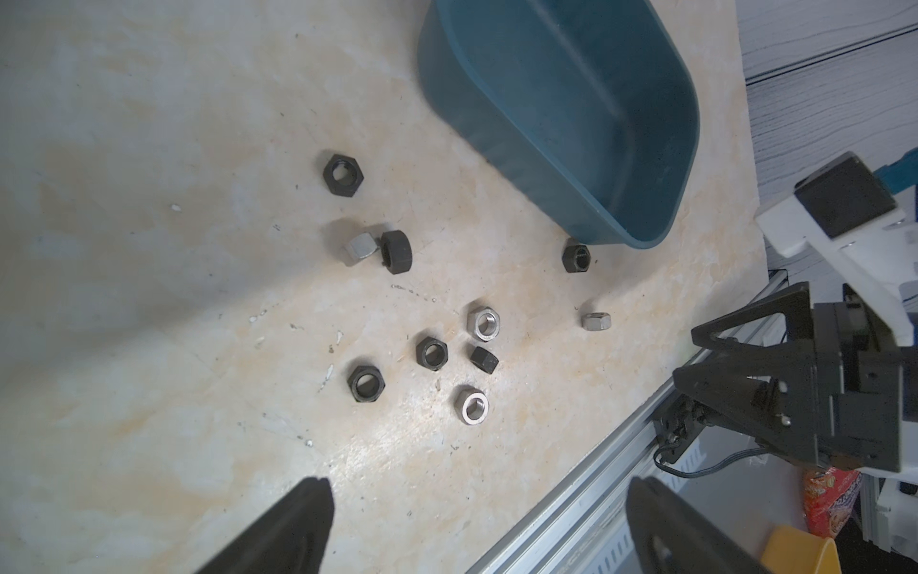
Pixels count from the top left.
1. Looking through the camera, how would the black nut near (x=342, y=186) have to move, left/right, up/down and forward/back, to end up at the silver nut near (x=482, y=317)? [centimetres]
8.9 cm right; 7.8 cm down; 5.9 cm forward
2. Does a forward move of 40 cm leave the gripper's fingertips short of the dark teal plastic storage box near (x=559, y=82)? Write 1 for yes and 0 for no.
0
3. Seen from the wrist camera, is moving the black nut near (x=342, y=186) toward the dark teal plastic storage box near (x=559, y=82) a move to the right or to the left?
right
